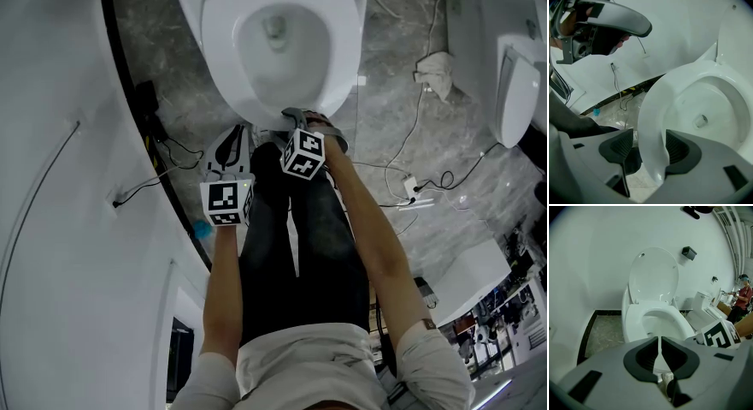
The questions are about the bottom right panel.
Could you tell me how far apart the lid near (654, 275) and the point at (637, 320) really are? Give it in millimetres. About 322 mm, straight-line.
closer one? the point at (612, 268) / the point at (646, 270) That's the point at (646, 270).
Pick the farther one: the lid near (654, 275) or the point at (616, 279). The point at (616, 279) is farther.
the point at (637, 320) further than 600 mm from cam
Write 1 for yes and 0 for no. 0
